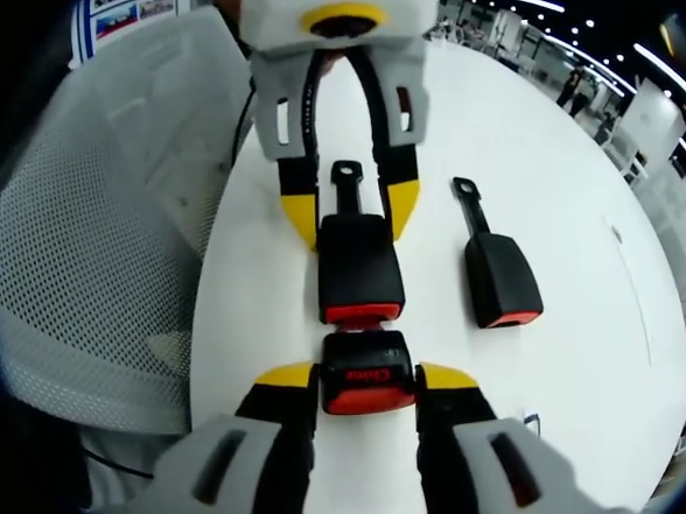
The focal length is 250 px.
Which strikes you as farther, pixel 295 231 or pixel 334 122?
pixel 334 122

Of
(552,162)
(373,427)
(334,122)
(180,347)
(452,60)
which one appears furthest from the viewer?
(452,60)

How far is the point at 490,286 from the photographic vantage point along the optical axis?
0.14 meters

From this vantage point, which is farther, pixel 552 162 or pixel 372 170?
pixel 552 162

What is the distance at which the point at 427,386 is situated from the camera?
84 mm

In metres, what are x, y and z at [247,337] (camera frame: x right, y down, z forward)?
(-0.061, 0.051, 0.144)

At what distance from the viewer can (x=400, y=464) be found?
108 millimetres

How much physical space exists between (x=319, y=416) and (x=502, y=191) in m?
0.28

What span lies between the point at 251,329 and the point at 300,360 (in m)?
0.04

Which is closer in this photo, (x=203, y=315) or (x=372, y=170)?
(x=203, y=315)

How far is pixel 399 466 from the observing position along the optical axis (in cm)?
10.7

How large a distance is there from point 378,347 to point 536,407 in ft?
0.49

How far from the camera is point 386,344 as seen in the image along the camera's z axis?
11.9 cm

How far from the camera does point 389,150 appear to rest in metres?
0.13

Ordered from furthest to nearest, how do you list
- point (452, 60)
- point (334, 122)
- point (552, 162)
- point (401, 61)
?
1. point (452, 60)
2. point (552, 162)
3. point (334, 122)
4. point (401, 61)

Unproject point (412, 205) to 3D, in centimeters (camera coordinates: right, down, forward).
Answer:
(4.3, -3.2, 14.9)

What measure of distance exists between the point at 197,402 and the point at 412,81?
22.8cm

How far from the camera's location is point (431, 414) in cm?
6.9

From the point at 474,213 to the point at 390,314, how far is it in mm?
132

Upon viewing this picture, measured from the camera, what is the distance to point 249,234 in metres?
0.18

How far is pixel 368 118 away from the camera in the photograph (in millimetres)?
285

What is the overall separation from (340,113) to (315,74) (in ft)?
0.67

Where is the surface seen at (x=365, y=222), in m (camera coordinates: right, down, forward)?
(0.015, -0.023, 0.162)
